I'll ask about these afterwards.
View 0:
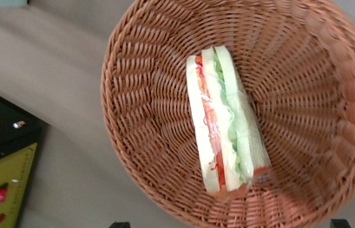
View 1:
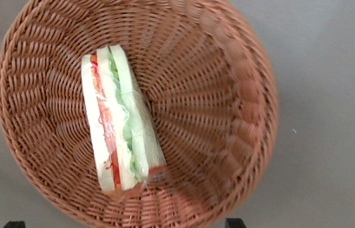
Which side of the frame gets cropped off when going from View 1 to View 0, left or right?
right
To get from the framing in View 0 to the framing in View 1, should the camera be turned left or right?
right
